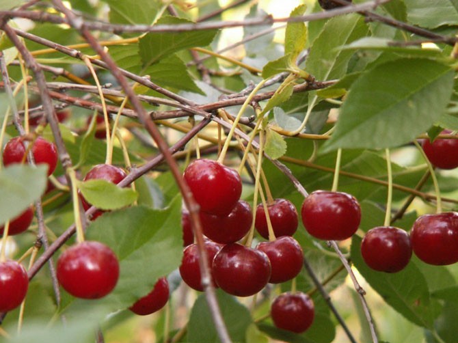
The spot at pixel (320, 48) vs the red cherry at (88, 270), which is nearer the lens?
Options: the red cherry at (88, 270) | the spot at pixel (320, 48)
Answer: the red cherry at (88, 270)
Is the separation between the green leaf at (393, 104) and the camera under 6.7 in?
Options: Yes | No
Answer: No
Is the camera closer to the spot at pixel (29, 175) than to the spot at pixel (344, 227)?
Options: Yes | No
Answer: Yes
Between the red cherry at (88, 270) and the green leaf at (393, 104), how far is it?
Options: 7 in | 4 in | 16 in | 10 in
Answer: 4 in
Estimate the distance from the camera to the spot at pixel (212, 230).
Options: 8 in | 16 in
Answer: 16 in
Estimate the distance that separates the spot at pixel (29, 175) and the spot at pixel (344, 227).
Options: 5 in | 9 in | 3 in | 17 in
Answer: 5 in
